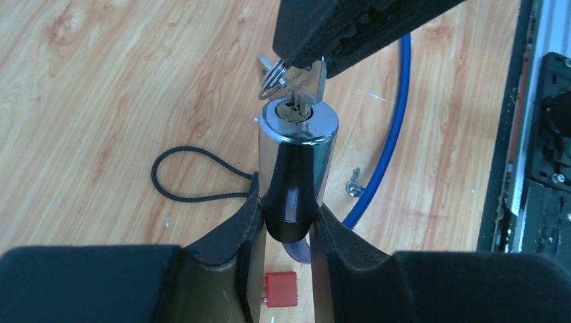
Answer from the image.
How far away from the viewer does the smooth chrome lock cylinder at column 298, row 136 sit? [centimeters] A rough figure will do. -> Maybe 8 cm.
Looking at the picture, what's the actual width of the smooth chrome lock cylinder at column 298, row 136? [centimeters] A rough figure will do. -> Close to 2 cm.
